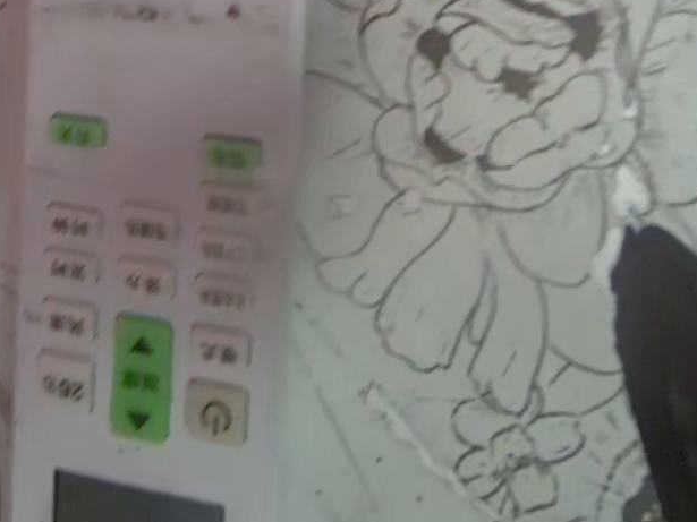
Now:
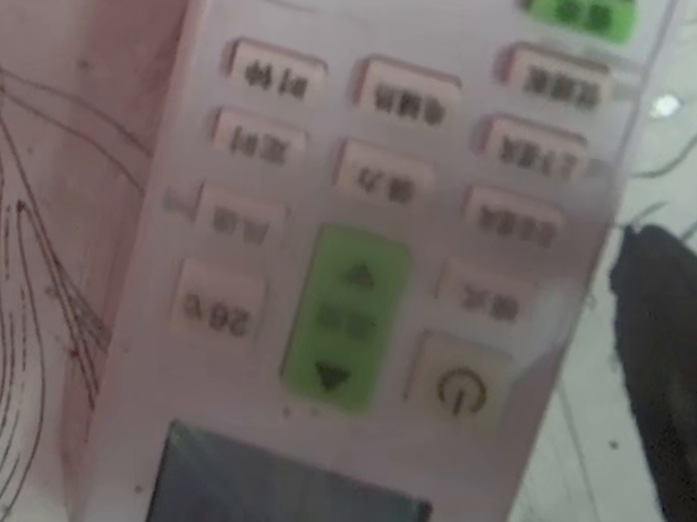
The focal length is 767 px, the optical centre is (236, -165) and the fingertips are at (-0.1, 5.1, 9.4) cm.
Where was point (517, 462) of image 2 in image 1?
[270, 467]
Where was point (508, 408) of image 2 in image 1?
[246, 425]
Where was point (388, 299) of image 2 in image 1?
[164, 360]
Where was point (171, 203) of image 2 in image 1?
[29, 315]
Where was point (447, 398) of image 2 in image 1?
[208, 423]
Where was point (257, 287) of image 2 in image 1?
[85, 364]
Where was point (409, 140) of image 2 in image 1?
[152, 252]
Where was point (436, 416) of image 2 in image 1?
[205, 438]
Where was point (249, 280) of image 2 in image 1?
[80, 360]
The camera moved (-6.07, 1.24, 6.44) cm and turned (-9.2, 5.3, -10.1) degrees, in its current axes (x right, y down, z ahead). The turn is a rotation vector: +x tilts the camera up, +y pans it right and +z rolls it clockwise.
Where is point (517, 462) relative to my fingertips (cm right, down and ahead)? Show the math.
In image 1: (270, 467)
Lens distortion: small
With the camera's turn undone = (270, 467) rotated by (9.2, -5.3, 10.1) degrees = (109, 277)
Parallax in x = 109 - 517 = -408 px
Pixels from centre = 109 - 236 = -127 px
Depth = (focal length × move right - pixels from centre × move ahead) / parallax = (767 × (-6.07) - (-127) × 6.44) / (-408) = (-4655.69 - (-817.88)) / (-408) = -3837.81 / (-408) = 9.4 cm
Right of the camera ≈ 3.5 cm
Down from the camera ≈ 7.2 cm
Offset = (right, down, depth) - fingertips = (3.5, 7.2, 9.4) - (-0.1, 5.1, 9.4) = (3.6, 2.1, 0.0) cm
If I closed now, would that point be between the fingertips? no
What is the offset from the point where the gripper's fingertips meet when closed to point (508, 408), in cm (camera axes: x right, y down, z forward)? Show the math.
In image 1: (246, 425)
Lens distortion: small
With the camera's turn undone = (246, 425) rotated by (9.2, -5.3, 10.1) degrees = (93, 241)
Parallax in x = 93 - 508 = -415 px
Pixels from centre = 93 - 236 = -143 px
Depth = (focal length × move right - pixels from centre × move ahead) / parallax = (767 × (-6.07) - (-143) × 6.44) / (-415) = (-4655.69 - (-920.92)) / (-415) = -3734.77 / (-415) = 9.0 cm
Right of the camera ≈ 3.2 cm
Down from the camera ≈ 6.3 cm
Offset = (right, down, depth) - fingertips = (3.2, 6.3, 9.0) - (-0.1, 5.1, 9.4) = (3.3, 1.2, -0.4) cm
If I closed now, would that point be between the fingertips? maybe
